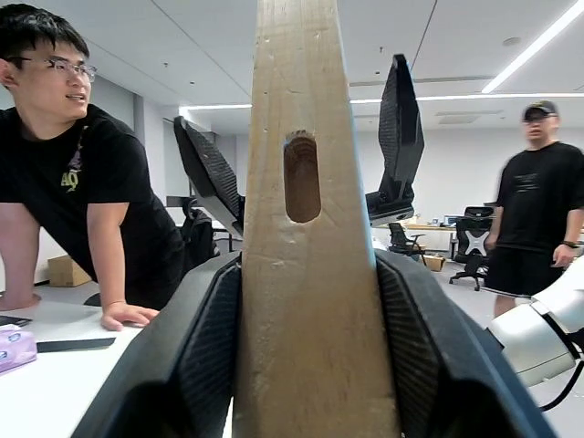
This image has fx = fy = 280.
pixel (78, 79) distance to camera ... 667 millimeters.
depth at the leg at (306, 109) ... 96 millimeters.
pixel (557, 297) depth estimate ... 277 millimeters.
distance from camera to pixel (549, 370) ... 260 millimeters.
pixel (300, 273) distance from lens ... 76 millimeters.
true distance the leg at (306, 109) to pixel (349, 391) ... 87 millimeters.
